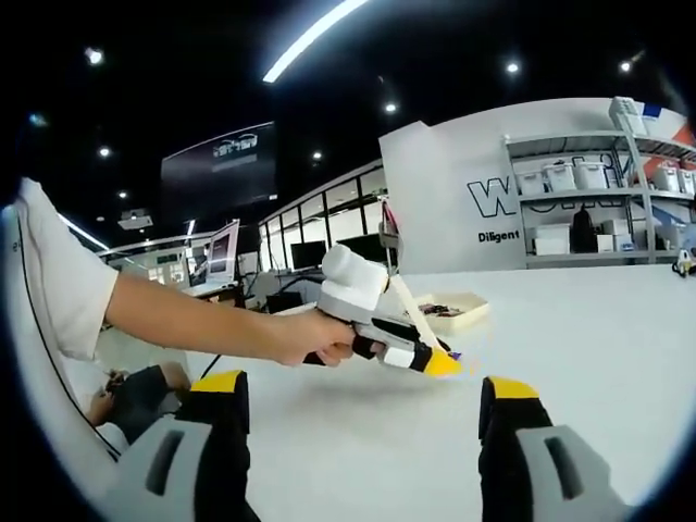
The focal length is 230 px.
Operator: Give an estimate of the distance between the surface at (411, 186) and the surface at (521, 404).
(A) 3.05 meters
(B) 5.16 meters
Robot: (A) 3.05 meters
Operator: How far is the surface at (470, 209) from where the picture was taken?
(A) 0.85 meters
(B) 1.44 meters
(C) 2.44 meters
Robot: (C) 2.44 meters
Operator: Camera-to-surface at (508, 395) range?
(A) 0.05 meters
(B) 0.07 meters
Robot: (B) 0.07 meters
